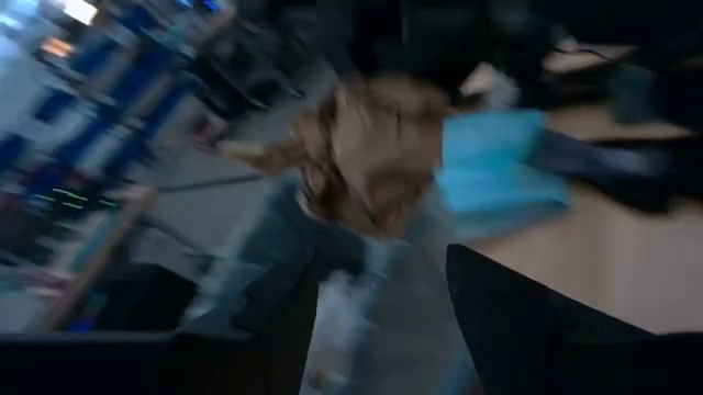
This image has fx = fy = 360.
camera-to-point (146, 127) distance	4.22 meters.
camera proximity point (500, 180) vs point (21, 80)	Point (500, 180).
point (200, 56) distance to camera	3.51 meters.
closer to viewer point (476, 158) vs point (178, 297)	Point (476, 158).
